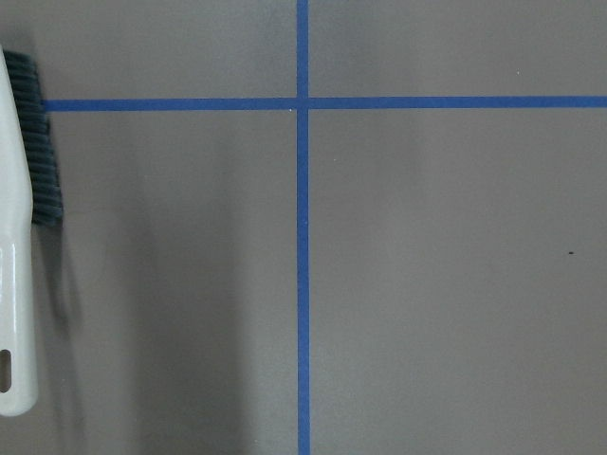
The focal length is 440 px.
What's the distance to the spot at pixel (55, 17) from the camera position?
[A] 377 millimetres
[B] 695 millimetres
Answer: [A] 377 millimetres
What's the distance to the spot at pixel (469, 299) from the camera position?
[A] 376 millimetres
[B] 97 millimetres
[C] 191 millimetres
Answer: [A] 376 millimetres
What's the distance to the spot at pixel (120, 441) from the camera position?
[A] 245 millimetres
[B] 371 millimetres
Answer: [B] 371 millimetres
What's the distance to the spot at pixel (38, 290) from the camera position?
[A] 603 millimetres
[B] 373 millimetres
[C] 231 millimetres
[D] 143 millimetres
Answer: [B] 373 millimetres
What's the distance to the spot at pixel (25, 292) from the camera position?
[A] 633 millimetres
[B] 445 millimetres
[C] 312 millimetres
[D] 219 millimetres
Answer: [C] 312 millimetres
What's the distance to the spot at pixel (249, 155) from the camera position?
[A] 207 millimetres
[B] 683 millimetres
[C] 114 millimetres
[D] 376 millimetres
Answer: [D] 376 millimetres
